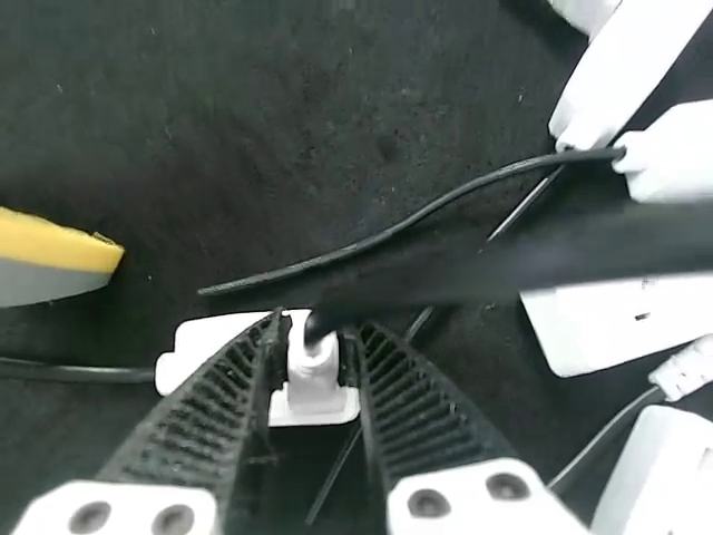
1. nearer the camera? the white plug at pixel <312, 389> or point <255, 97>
the white plug at pixel <312, 389>
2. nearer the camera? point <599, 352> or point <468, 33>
point <599, 352>
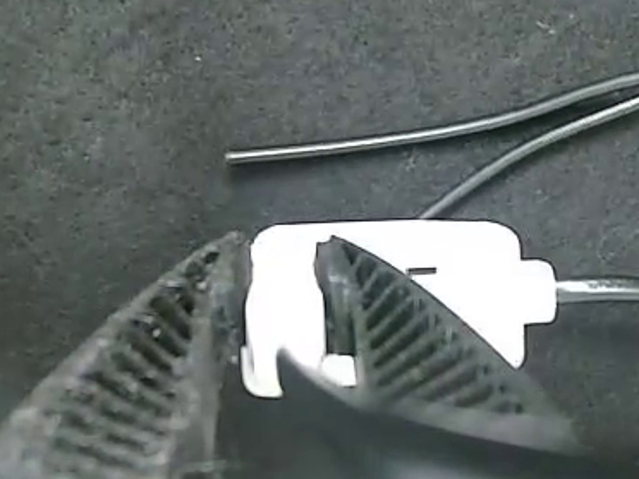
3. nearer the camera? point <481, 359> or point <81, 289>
point <481, 359>
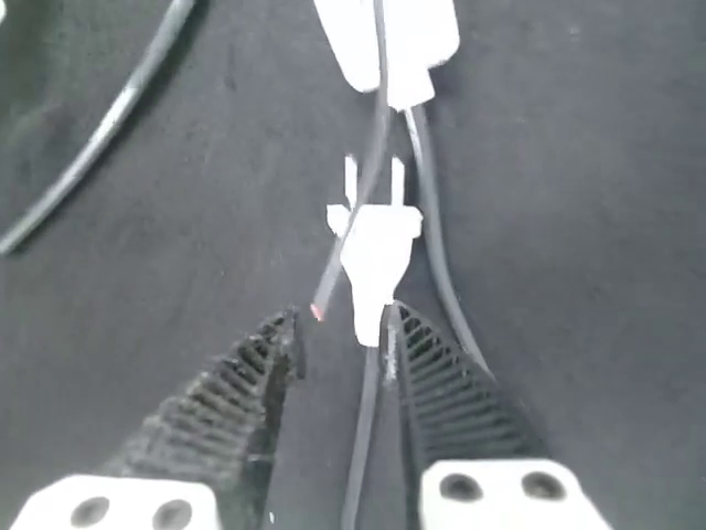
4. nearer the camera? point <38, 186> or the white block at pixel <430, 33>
the white block at pixel <430, 33>
